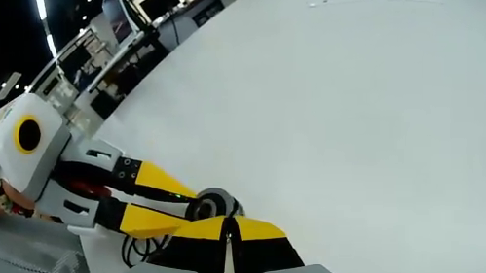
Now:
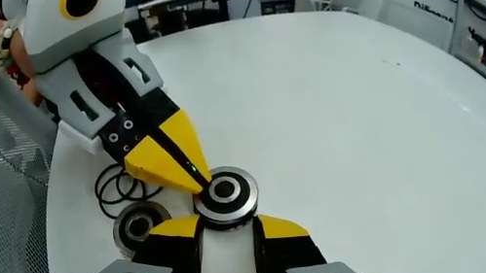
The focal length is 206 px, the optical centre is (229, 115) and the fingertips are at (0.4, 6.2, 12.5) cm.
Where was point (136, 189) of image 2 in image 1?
[151, 245]
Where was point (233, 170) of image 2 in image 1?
[207, 191]
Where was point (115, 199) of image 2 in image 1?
[140, 260]
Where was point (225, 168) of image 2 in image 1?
[201, 193]
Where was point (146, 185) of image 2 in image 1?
[155, 238]
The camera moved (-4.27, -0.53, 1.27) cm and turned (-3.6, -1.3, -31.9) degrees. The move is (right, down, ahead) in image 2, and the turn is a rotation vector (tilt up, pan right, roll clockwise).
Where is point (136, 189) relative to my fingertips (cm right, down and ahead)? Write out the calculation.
In image 1: (151, 245)
Lens distortion: too large to triangulate
Estimated depth ≈ 14.6 cm
Right of the camera ≈ -7.4 cm
Down from the camera ≈ 6.0 cm
Offset = (right, down, depth) − fingertips = (-7.4, 6.0, 14.6) − (0.4, 6.2, 12.5) = (-7.8, -0.2, 2.1) cm
Would the fingertips close on that exact spot? no
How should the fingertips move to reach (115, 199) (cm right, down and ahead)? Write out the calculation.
In image 1: (140, 260)
Lens distortion: too large to triangulate
Estimated depth ≈ 13.7 cm
Right of the camera ≈ -9.1 cm
Down from the camera ≈ 6.8 cm
Offset = (right, down, depth) − fingertips = (-9.1, 6.8, 13.7) − (0.4, 6.2, 12.5) = (-9.5, 0.6, 1.2) cm
Would the fingertips close on that exact spot? no
